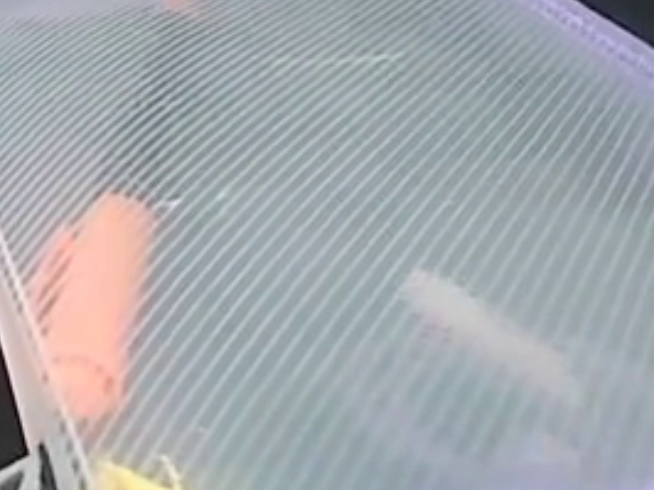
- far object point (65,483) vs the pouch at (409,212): the pouch at (409,212)
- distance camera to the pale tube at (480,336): 20.6 centimeters
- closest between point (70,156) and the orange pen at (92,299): the orange pen at (92,299)
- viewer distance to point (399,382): 19.6 centimeters
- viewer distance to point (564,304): 21.2 centimeters
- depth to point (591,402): 19.9 centimeters
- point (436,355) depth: 20.2 centimeters
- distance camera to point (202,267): 20.8 centimeters
